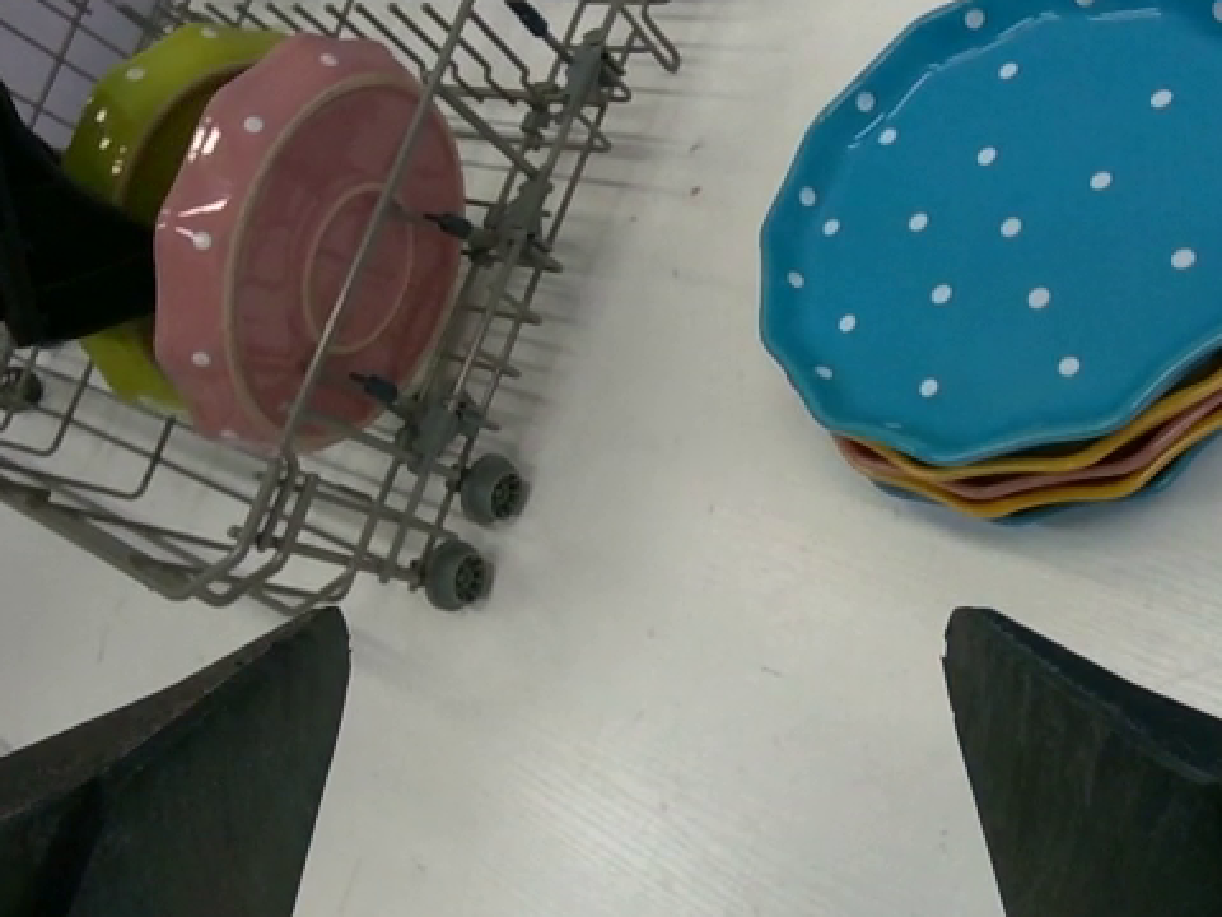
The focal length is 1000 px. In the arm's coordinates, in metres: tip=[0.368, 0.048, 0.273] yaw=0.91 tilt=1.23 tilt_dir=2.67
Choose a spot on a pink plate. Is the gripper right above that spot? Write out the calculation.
Pink plate: at (288, 166)
Going straight down, the gripper lands at: (974, 755)
Error right in the picture ≈ -0.205 m
Error up in the picture ≈ 0.218 m
Picture right, in the arm's axes = (cos(yaw), sin(yaw)) = (cos(0.91), sin(0.91)) = (0.614, 0.790)
Picture up, in the arm's axes = (-sin(yaw), cos(yaw)) = (-0.790, 0.614)
Move = error right × picture right + error up × picture up = -0.205 × (0.614, 0.790) + 0.218 × (-0.790, 0.614) = (-0.298, -0.028) m
New position = tip + move = (0.368, 0.048) + (-0.298, -0.028) = (0.070, 0.020) m
Length of the move = √((-0.298)² + (-0.028)²) = 0.299 m
Lined up (within 0.02 m)? 0.299 ≥ 0.02, so no
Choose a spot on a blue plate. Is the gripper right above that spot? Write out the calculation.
Blue plate: at (1052, 202)
Going straight down, the gripper lands at: (974, 755)
Error right in the picture ≈ 0.061 m
Error up in the picture ≈ 0.175 m
Picture right, in the arm's axes = (cos(yaw), sin(yaw)) = (cos(0.91), sin(0.91)) = (0.614, 0.790)
Picture up, in the arm's axes = (-sin(yaw), cos(yaw)) = (-0.790, 0.614)
Move = error right × picture right + error up × picture up = 0.061 × (0.614, 0.790) + 0.175 × (-0.790, 0.614) = (-0.101, 0.156) m
New position = tip + move = (0.368, 0.048) + (-0.101, 0.156) = (0.267, 0.204) m
Length of the move = √((-0.101)² + 0.156²) = 0.186 m
Lined up (within 0.02 m)? 0.186 ≥ 0.02, so no
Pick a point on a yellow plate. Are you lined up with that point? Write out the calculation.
Yellow plate: at (136, 128)
Going straight down, the gripper lands at: (974, 755)
Error right in the picture ≈ -0.268 m
Error up in the picture ≈ 0.242 m
Picture right, in the arm's axes = (cos(yaw), sin(yaw)) = (cos(0.91), sin(0.91)) = (0.614, 0.790)
Picture up, in the arm's axes = (-sin(yaw), cos(yaw)) = (-0.790, 0.614)
Move = error right × picture right + error up × picture up = -0.268 × (0.614, 0.790) + 0.242 × (-0.790, 0.614) = (-0.356, -0.063) m
New position = tip + move = (0.368, 0.048) + (-0.356, -0.063) = (0.012, -0.015) m
Length of the move = √((-0.356)² + (-0.063)²) = 0.362 m
Lined up (within 0.02 m)? 0.362 ≥ 0.02, so no
